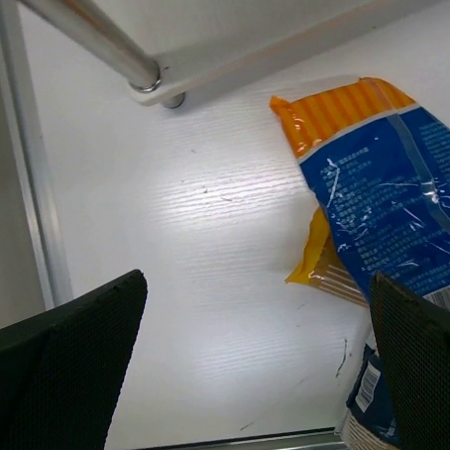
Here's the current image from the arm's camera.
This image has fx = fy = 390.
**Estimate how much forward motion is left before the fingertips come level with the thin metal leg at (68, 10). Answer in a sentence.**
The remaining forward travel before the fingers are even with the thin metal leg at (68, 10) is 12.6 centimeters.

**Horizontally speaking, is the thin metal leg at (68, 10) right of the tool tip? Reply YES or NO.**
NO.

